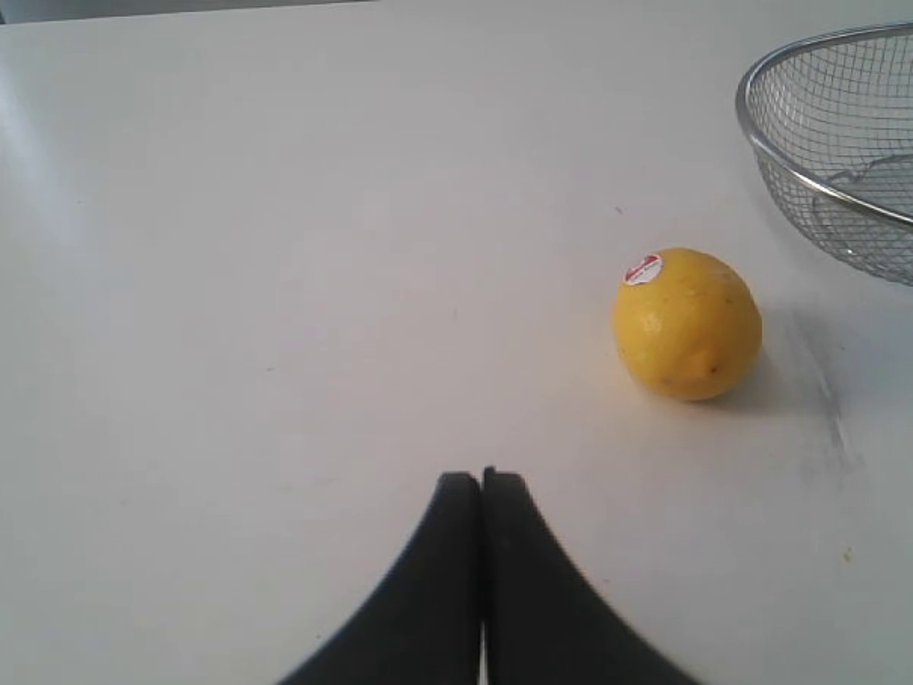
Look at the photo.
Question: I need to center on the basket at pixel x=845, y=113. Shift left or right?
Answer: right

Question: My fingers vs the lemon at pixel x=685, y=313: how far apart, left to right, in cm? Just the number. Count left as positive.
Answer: -7.6

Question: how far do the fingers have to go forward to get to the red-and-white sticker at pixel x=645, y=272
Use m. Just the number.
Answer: 0.175

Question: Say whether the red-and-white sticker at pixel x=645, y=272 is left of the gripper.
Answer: no

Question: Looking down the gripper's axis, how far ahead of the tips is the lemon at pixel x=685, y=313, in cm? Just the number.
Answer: 15.2

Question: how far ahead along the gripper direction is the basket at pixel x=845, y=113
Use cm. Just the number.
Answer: 33.9

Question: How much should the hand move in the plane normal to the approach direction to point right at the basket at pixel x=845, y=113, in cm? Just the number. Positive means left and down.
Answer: -21.0, -3.7

